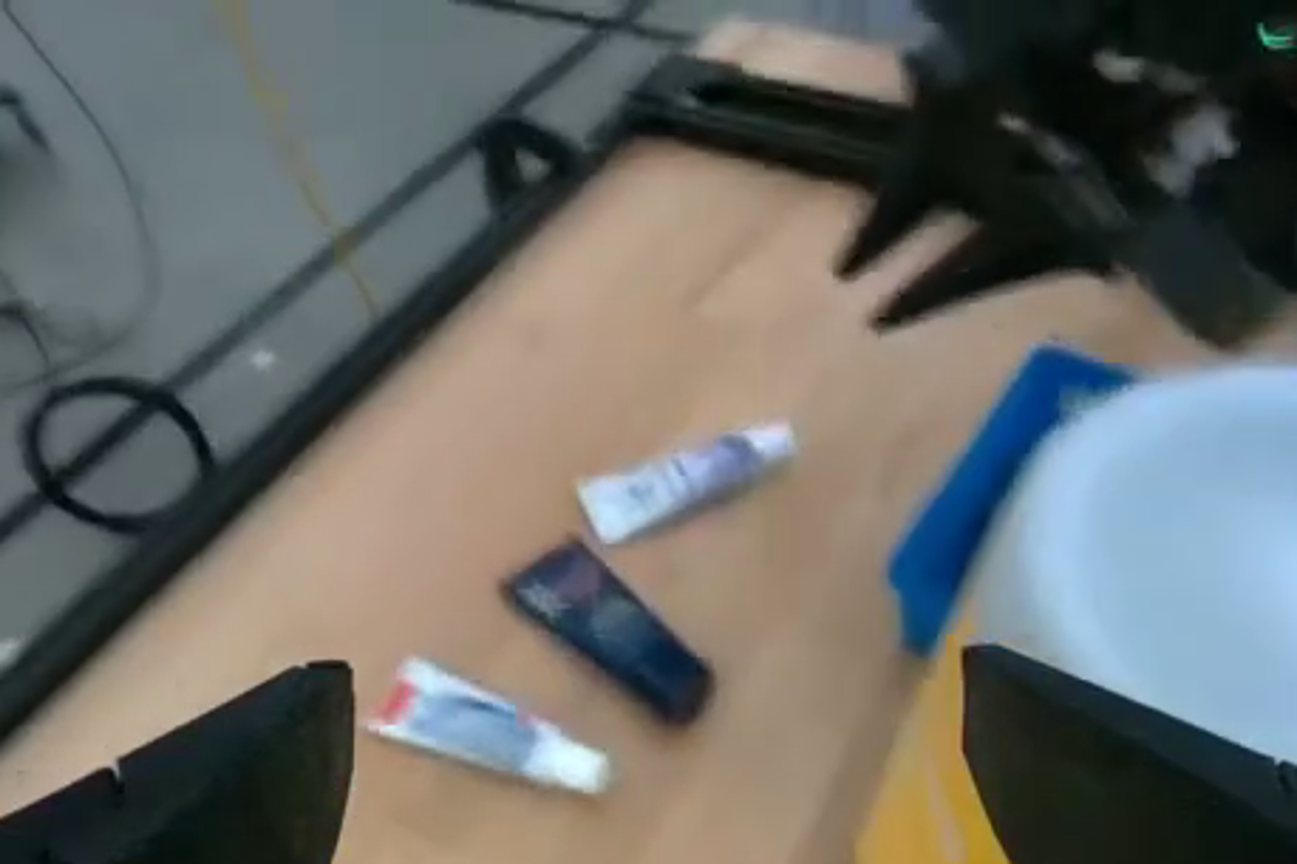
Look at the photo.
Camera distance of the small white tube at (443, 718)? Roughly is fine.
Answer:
36 cm
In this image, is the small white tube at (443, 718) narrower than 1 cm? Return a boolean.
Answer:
False
